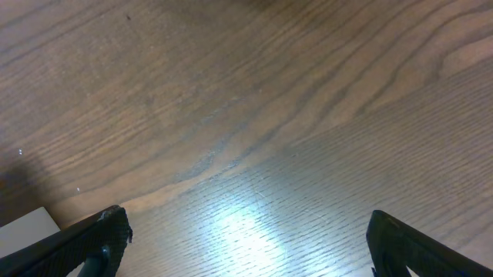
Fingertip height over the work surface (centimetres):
15.2
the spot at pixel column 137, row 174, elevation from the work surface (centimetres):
0.0
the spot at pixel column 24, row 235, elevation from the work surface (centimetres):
3.5
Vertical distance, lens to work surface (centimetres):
23.9
